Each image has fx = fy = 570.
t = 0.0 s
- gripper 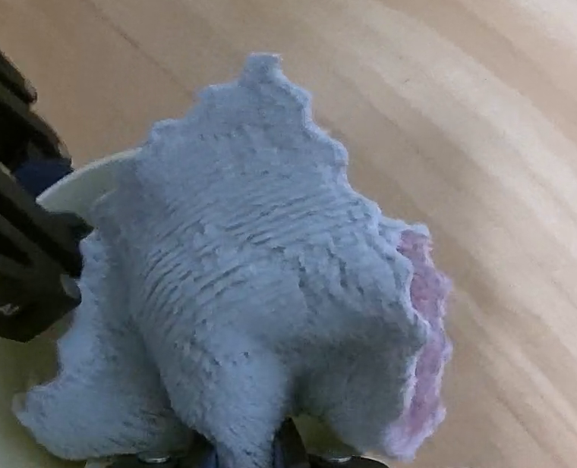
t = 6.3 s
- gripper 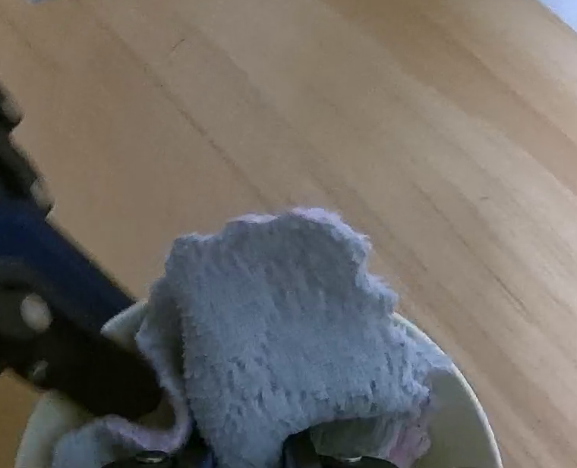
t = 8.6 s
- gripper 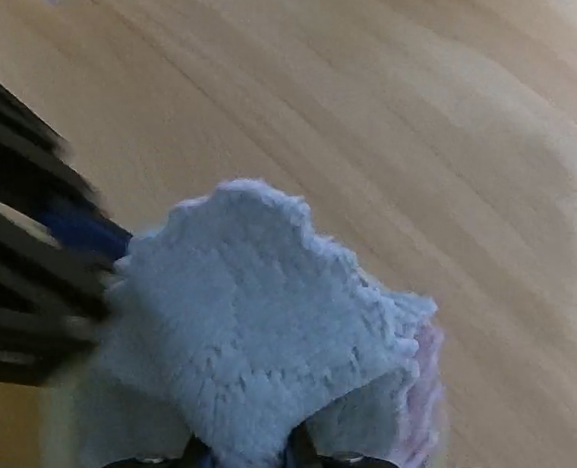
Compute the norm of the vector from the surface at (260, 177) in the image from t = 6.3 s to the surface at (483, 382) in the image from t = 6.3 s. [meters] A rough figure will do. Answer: About 0.11 m.
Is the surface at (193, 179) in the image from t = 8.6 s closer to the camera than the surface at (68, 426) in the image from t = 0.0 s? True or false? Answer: False.
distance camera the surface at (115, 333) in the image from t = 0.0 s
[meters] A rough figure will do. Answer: About 0.13 m.
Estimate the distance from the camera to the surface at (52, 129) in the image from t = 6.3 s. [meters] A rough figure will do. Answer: About 0.22 m.
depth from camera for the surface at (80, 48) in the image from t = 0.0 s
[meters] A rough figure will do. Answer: About 0.26 m.
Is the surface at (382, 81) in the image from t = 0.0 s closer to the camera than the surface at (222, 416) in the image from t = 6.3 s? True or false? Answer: False.
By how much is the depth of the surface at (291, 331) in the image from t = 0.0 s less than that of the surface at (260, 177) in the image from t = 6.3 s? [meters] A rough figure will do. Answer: 0.11 m.
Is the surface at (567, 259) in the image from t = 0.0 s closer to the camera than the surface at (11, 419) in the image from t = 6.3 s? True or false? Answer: False.
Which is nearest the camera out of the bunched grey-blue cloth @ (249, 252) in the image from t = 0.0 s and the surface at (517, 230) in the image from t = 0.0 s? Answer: The bunched grey-blue cloth @ (249, 252) in the image from t = 0.0 s.
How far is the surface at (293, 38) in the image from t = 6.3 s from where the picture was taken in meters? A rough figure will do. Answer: About 0.26 m.
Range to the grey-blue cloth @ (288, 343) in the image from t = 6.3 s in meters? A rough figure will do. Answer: About 0.11 m.
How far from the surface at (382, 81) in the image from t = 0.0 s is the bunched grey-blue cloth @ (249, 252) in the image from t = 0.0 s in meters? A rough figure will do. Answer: About 0.19 m.
